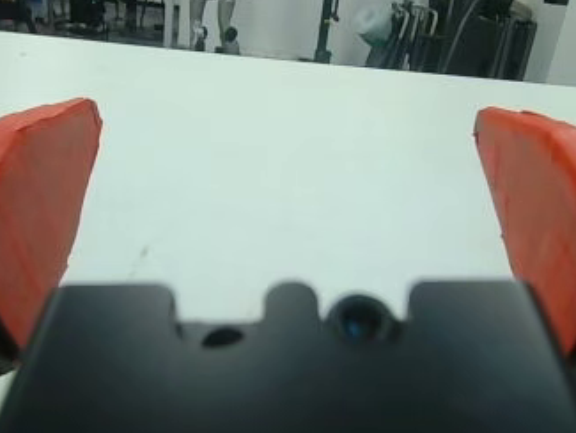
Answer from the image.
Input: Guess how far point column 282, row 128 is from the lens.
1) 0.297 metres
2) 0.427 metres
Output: 2)
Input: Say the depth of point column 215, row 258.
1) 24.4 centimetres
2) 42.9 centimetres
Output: 1)
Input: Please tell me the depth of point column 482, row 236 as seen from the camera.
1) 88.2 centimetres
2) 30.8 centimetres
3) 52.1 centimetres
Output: 2)
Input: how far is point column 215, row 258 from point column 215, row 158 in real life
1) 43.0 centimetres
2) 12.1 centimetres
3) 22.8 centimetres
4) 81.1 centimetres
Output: 2)
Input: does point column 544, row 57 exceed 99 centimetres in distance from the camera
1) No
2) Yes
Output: 2)
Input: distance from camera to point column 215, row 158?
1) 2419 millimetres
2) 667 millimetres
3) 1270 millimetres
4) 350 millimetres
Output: 4)
